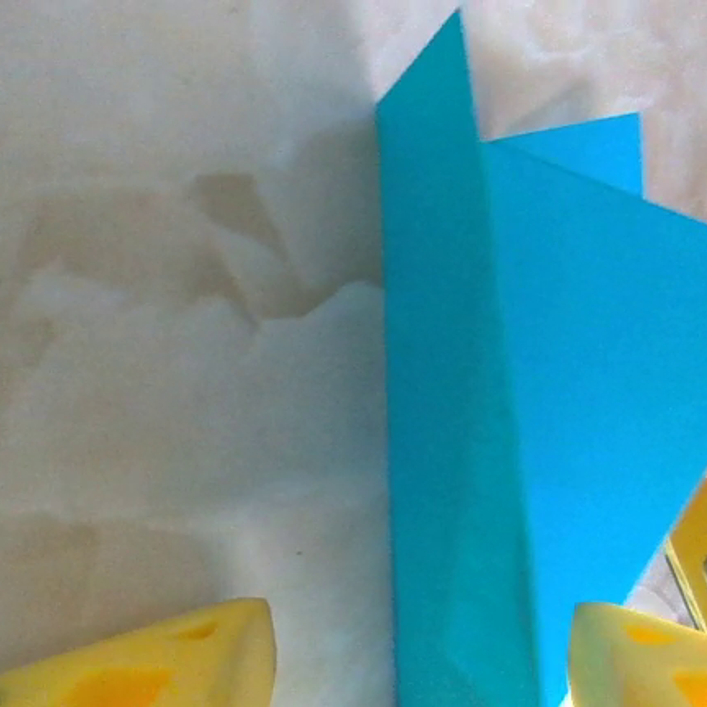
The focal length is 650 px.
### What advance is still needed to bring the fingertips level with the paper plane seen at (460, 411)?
Close to 1.9 cm.

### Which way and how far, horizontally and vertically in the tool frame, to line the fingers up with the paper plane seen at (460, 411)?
Shift 0.6 cm to the right and 2.6 cm up.

